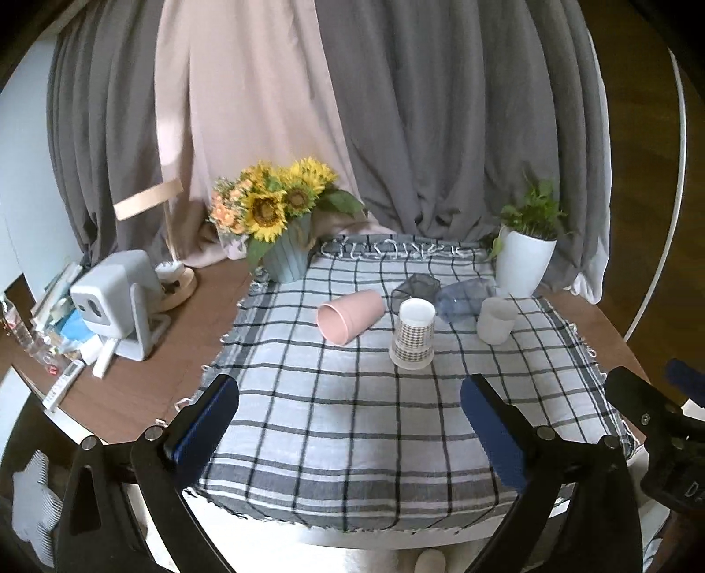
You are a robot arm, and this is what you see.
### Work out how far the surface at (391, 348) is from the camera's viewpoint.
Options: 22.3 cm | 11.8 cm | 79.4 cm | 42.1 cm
42.1 cm

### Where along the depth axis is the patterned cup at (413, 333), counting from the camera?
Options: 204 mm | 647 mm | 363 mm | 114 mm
363 mm

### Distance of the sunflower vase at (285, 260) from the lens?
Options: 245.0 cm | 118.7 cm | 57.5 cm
57.5 cm

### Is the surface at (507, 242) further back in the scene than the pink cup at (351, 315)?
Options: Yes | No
Yes

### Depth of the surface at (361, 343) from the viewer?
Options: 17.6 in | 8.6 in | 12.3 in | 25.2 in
17.6 in

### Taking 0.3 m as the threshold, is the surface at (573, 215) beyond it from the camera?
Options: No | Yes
Yes

